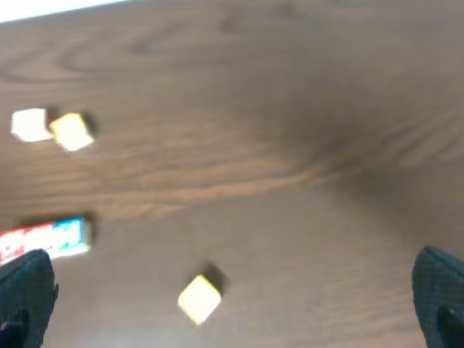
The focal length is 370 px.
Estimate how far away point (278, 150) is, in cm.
45.4
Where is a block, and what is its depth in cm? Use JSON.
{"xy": [199, 300], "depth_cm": 35.7}
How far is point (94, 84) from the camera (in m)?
0.51
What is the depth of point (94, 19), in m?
0.56
